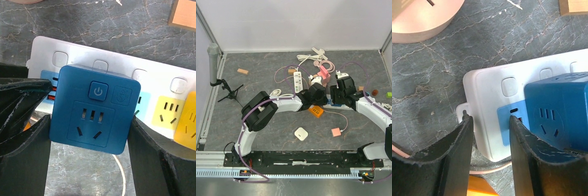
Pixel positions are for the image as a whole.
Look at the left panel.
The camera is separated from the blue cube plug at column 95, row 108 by 12.7 cm.
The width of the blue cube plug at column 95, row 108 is 5.7 cm.
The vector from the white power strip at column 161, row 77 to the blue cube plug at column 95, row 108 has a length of 9.2 cm.
